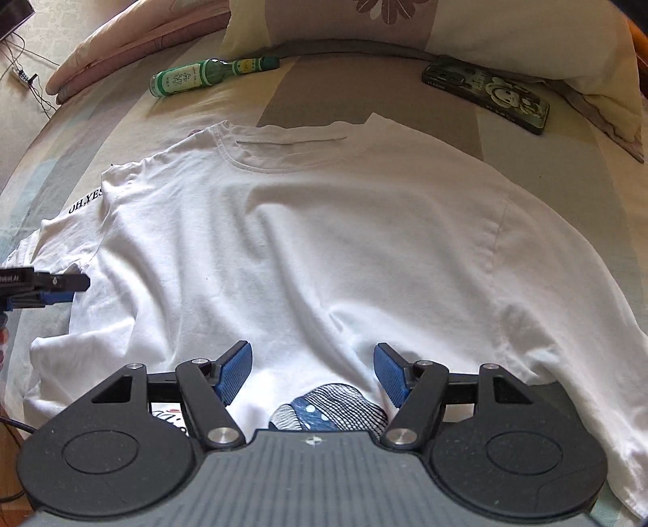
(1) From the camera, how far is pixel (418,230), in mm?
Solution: 213 millimeters
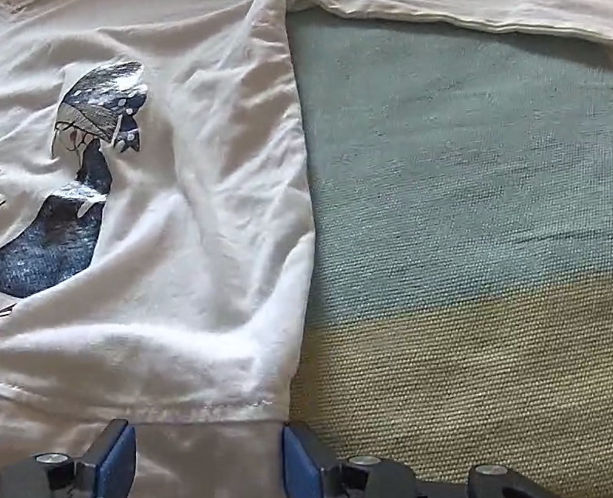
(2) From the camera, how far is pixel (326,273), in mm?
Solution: 198 millimeters
